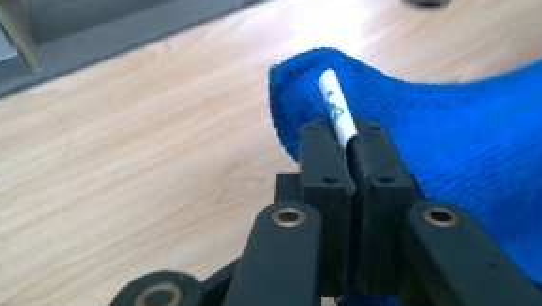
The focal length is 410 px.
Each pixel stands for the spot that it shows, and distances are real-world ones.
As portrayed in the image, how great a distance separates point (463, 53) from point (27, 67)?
4.501ft

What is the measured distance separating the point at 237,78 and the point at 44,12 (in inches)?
61.10

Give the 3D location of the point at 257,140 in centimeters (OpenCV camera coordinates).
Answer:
(-0.9, -0.9, 28.5)

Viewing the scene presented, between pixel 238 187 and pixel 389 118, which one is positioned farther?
pixel 238 187

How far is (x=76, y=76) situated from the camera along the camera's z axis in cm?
35.2

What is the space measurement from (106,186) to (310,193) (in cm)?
22.7

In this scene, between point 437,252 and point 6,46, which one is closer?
point 437,252

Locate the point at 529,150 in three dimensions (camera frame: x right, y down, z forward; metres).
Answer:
(0.090, -0.001, 0.137)

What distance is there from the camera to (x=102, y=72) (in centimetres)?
35.2

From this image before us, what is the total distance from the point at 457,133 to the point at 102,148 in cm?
24.2

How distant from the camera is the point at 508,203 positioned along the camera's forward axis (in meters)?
0.126

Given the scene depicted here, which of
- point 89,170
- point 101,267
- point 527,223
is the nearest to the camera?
point 527,223

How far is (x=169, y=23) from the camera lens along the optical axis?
143.1 centimetres

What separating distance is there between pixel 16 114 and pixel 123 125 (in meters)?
0.093

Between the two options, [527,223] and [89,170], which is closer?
[527,223]

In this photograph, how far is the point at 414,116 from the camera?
0.149 metres

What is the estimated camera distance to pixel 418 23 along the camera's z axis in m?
0.352

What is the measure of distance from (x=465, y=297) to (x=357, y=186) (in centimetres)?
3.5

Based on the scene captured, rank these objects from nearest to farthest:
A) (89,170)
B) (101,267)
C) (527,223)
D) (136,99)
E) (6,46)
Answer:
(527,223), (101,267), (89,170), (136,99), (6,46)

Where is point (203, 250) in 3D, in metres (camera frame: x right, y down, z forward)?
(-0.038, 0.055, 0.238)

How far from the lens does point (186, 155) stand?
0.931 ft

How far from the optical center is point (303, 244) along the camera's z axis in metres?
0.065

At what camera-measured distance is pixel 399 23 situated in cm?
35.5
